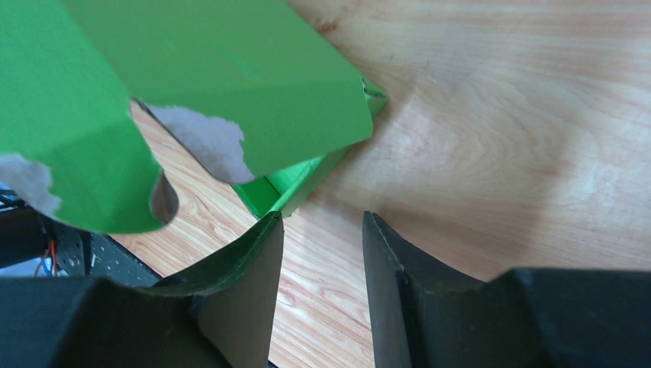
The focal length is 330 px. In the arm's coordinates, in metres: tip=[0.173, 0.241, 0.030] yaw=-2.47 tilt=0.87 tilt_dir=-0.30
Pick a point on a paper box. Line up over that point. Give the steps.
Paper box: pixel (263, 101)
Going straight down, the gripper lands at: (333, 211)
Error right in the picture ≈ 0.018 m (measured parallel to the ground, though from here the point appears left of the landing spot)
Error up in the picture ≈ 0.051 m
Picture right, in the arm's axes = (cos(yaw), sin(yaw)) = (cos(-2.47), sin(-2.47)) = (-0.783, -0.622)
Picture up, in the arm's axes = (-sin(yaw), cos(yaw)) = (0.622, -0.783)
Move = error right × picture right + error up × picture up = 0.018 × (-0.783, -0.622) + 0.051 × (0.622, -0.783) = (0.018, -0.051) m
Target = tip + move = (0.173, 0.241) + (0.018, -0.051) = (0.191, 0.190) m
Distance to move = √(0.018² + (-0.051)²) = 0.054 m
Lined up before the move (within 0.02 m)? 0.054 ≥ 0.02, so no
